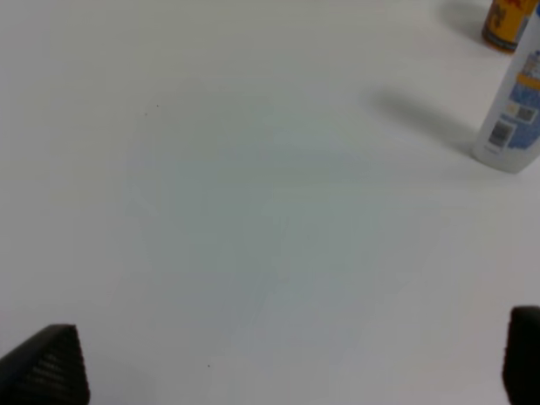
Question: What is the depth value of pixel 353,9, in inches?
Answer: 21.8 in

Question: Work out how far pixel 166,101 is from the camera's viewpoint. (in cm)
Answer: 44.1 cm

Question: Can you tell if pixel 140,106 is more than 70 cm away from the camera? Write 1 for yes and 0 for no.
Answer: 0

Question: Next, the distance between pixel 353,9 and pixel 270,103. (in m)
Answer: 0.183 m

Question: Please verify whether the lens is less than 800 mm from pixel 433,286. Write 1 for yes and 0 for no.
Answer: 1

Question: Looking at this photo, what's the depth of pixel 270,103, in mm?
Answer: 443 mm

